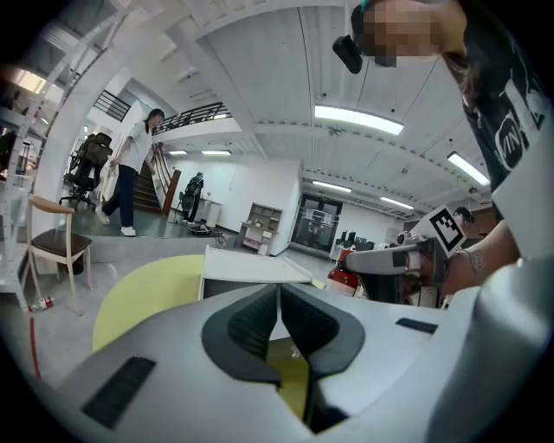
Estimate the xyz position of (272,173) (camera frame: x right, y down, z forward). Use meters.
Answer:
(-0.186, -1.376, 3.662)

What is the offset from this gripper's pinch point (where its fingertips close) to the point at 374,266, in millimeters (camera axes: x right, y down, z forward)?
(110, 4, 26)

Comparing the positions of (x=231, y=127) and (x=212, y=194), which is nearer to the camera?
(x=231, y=127)

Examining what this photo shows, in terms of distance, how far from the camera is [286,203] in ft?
11.472

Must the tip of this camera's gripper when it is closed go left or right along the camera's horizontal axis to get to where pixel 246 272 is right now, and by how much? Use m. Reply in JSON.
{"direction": "left", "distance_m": 0.072}

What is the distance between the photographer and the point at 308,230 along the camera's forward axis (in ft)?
16.813

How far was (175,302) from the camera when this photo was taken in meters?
0.183

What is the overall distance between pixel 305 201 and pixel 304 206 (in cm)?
22.0

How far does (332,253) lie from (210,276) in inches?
209.59

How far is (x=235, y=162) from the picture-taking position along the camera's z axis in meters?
3.996

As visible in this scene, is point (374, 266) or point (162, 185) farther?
point (162, 185)

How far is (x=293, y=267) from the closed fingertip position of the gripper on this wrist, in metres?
0.252

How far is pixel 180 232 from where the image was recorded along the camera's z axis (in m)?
2.032

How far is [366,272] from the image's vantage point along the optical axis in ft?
0.459

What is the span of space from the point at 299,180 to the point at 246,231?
221.3cm

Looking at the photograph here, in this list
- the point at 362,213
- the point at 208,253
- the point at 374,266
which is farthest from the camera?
the point at 362,213

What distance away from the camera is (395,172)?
8.277ft

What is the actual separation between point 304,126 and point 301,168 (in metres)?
1.726

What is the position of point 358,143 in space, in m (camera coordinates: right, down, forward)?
(1.497, -1.455, 2.014)

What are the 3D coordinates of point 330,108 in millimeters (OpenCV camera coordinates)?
(650, -1419, 1288)

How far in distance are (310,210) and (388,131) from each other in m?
3.991

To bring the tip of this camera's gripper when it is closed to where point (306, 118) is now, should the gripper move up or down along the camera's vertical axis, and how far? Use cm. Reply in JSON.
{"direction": "up", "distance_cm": 193.2}

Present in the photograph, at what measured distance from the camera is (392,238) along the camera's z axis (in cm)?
438.3

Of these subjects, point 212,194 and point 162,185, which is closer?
point 162,185

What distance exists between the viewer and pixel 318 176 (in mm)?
4162

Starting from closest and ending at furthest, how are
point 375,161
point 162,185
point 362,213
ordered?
1. point 375,161
2. point 162,185
3. point 362,213

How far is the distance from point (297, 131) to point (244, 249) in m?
3.035
